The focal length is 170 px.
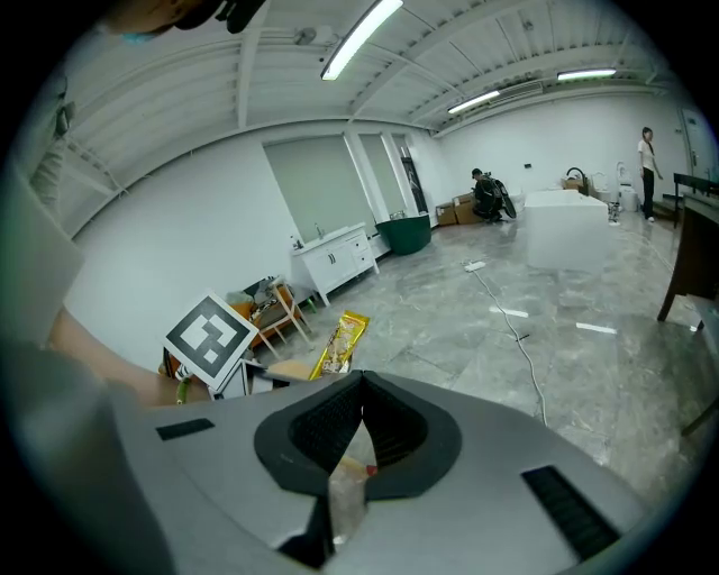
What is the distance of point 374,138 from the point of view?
2.915m

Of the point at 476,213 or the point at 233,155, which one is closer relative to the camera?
the point at 233,155

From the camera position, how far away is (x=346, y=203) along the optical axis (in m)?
2.777

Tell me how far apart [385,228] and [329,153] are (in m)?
1.705

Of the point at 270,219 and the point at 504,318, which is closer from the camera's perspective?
the point at 504,318

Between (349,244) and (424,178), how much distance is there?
317.1 centimetres

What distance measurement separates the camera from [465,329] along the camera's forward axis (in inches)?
39.10

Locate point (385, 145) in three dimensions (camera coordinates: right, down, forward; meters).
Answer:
(0.491, -3.206, 3.078)

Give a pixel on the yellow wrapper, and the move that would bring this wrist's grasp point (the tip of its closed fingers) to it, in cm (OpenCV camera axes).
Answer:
(340,343), offset (-2.6, 2.4, 12.7)

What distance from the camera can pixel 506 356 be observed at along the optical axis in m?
0.704

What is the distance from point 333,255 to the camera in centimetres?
214.0

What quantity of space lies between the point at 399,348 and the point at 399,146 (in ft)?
14.925

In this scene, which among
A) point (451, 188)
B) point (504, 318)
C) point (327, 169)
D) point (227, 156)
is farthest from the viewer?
point (451, 188)

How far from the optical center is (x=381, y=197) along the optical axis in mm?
3041

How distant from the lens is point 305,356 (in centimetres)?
138.2

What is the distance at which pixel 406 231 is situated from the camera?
2.632 metres

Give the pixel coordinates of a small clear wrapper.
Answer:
(343, 477)

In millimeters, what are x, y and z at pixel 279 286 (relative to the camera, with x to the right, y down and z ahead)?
(-898, -26, 1686)

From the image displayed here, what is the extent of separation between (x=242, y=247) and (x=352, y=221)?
1819mm
